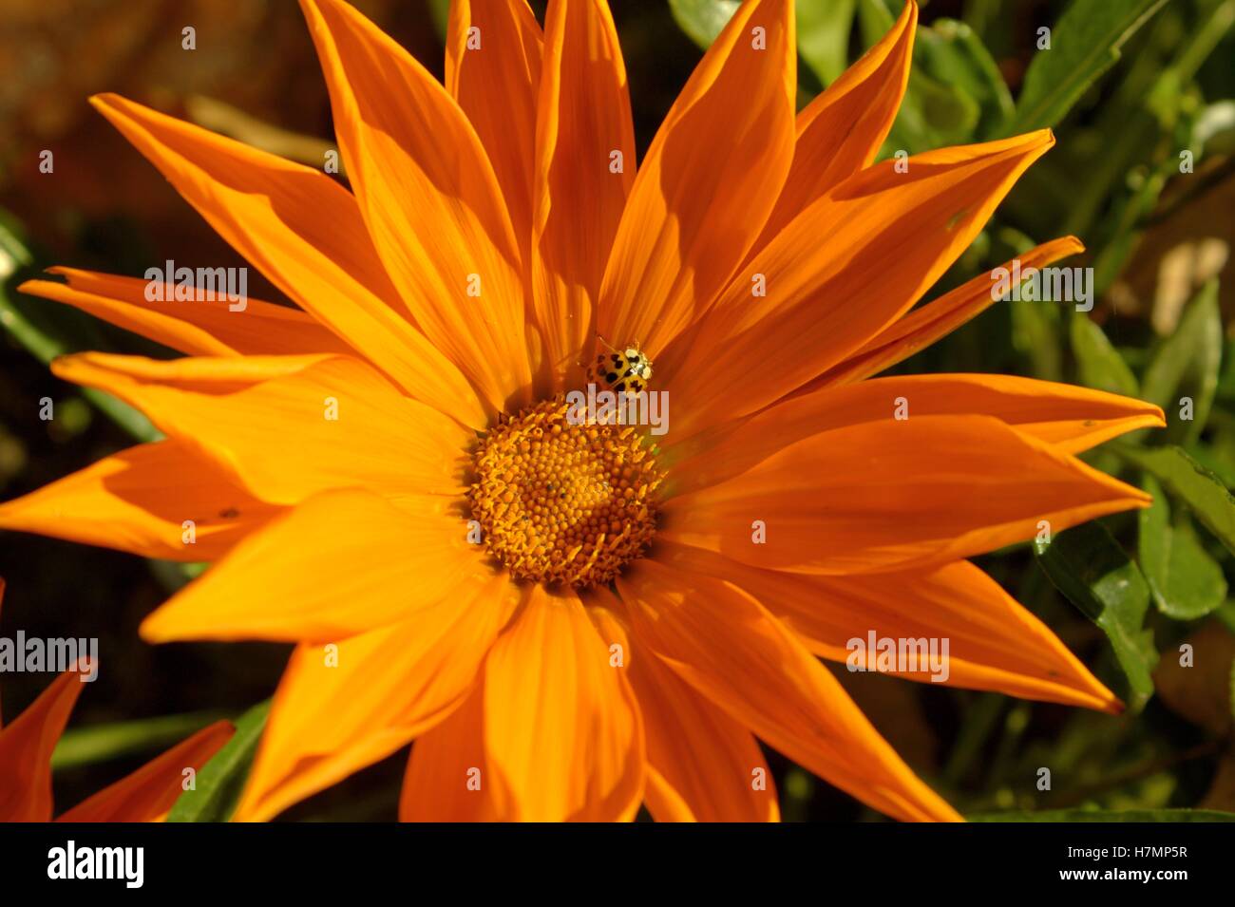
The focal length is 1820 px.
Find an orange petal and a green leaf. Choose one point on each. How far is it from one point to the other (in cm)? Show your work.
Orange petal: at (921, 396), depth ≈ 13.4 cm
Green leaf: at (1107, 597), depth ≈ 14.1 cm
Gap in the image plane ≈ 2.2 cm
Depth gap = 14.1 - 13.4 = 0.7 cm
Distance = √(gap in the image plane² + depth gap²) = √(2.2² + 0.7²) = 2.3 cm
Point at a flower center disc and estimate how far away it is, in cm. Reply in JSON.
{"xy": [564, 496], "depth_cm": 15.0}
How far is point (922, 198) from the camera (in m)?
0.134
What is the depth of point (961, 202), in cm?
13.3
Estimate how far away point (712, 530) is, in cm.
14.6
